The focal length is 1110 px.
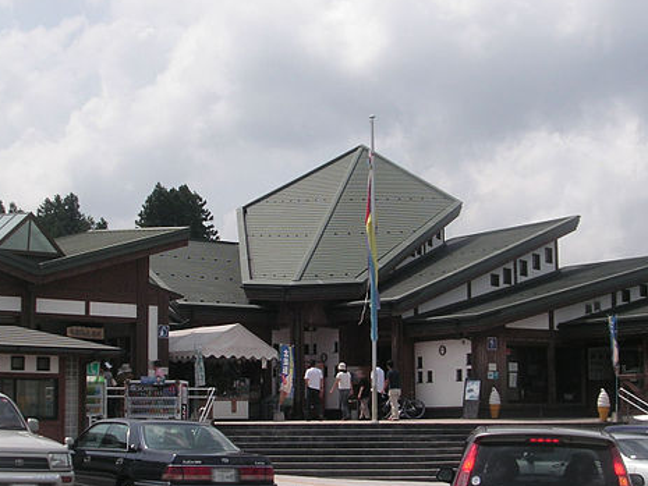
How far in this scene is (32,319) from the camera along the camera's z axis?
29.5 meters

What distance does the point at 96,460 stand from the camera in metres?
16.7

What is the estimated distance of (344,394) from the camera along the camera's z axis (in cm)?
3279

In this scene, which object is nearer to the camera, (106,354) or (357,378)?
(106,354)

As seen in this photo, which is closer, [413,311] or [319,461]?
[319,461]

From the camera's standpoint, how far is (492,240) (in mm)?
39641

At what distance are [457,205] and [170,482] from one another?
27.0 m

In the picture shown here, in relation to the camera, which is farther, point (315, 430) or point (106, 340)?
point (106, 340)

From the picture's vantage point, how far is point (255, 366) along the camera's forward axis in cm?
3686

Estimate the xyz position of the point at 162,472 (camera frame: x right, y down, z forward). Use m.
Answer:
(-2.23, 3.17, 15.22)

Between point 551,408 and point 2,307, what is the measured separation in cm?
1657

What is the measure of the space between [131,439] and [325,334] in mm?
21350

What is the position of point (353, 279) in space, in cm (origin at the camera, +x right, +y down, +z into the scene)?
(94, 116, 3551)

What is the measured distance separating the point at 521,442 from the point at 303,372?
91.4ft

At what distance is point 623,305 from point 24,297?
62.5 feet

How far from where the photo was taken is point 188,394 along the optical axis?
3260cm

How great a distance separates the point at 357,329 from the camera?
36.5 m

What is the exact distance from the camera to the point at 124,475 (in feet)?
52.1

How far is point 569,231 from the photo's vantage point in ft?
128

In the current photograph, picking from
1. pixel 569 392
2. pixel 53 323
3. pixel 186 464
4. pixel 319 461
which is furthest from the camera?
pixel 569 392

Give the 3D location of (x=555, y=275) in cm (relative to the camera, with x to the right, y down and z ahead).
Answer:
(815, 113, 3913)

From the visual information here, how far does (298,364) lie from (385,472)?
12.0 meters

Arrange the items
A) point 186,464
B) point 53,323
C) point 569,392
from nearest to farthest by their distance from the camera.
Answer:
point 186,464, point 53,323, point 569,392
